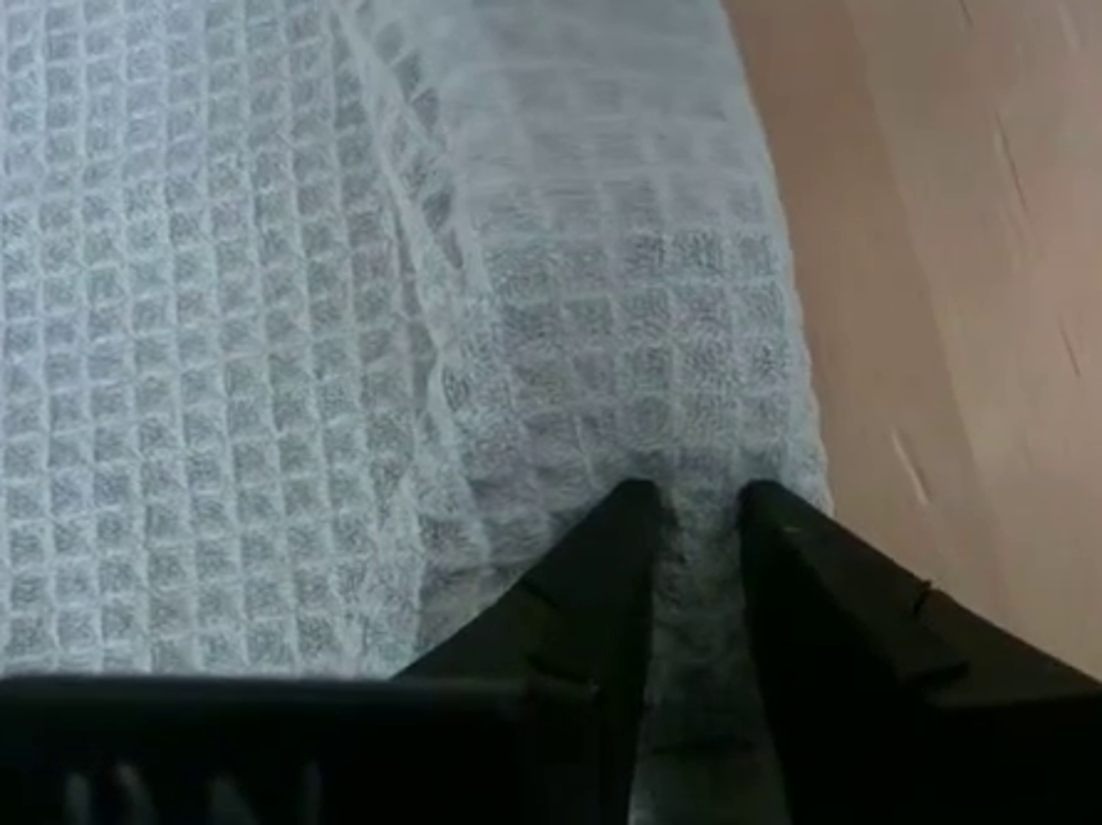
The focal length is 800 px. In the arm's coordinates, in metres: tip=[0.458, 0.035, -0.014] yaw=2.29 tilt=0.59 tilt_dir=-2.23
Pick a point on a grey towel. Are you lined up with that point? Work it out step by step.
Grey towel: at (679, 469)
Spot straight below the gripper: (697, 527)
Offset right in the picture ~ -0.002 m
Offset up in the picture ~ 0.007 m
Picture right, in the arm's axes = (cos(yaw), sin(yaw)) = (cos(2.29), sin(2.29)) = (-0.659, 0.752)
Picture up, in the arm's axes = (-sin(yaw), cos(yaw)) = (-0.752, -0.659)
Move = offset right * picture right + offset up * picture up = -0.002 * (-0.659, 0.752) + 0.007 * (-0.752, -0.659) = (-0.004, -0.006) m
Target = tip + move = (0.458, 0.035) + (-0.004, -0.006) = (0.454, 0.029) m
Length of the move = sqrt((-0.004)**2 + (-0.006)**2) = 0.007 m
Lined up (within 0.02 m)? 0.007 < 0.02, so yes
